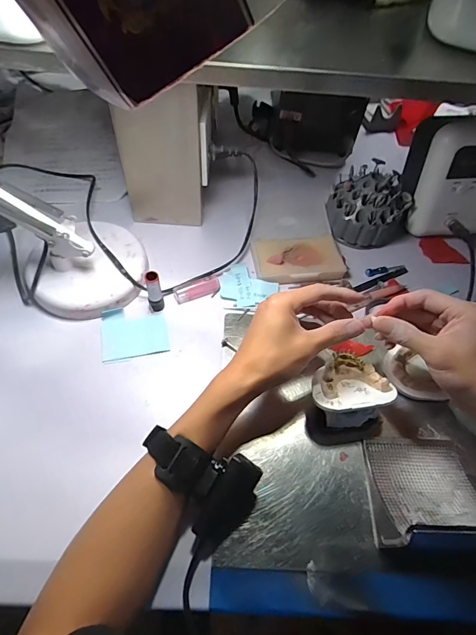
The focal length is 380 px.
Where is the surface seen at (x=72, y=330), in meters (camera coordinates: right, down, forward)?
(-0.194, 0.015, 0.441)

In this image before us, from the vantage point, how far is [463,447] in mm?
400

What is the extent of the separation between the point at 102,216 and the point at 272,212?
24.9 cm

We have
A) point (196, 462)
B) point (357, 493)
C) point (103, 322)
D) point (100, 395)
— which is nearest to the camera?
point (196, 462)

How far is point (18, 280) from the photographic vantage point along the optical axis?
0.476m

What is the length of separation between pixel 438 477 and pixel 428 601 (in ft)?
0.366

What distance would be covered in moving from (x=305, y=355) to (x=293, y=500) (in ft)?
0.473

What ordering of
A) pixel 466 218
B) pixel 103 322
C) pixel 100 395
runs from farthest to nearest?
pixel 466 218 > pixel 103 322 > pixel 100 395

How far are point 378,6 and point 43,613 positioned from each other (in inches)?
24.51

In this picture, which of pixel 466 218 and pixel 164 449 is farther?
pixel 466 218

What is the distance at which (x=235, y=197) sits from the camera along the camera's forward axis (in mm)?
558

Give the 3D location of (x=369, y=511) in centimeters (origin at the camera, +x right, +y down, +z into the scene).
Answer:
(12.5, 18.4, 35.7)

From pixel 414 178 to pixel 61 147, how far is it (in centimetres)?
54.1

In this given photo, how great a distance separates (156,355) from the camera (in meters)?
0.436

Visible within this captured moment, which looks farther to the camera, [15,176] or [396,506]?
[15,176]

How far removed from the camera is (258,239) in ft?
1.693

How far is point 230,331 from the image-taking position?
453 mm

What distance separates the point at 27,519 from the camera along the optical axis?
1.122 feet

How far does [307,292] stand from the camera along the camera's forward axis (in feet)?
1.126

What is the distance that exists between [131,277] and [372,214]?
12.69 inches

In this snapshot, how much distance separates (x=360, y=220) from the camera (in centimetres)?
50.7

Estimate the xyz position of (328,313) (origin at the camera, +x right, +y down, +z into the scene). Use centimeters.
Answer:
(9.3, -0.4, 38.5)

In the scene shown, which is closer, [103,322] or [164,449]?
[164,449]
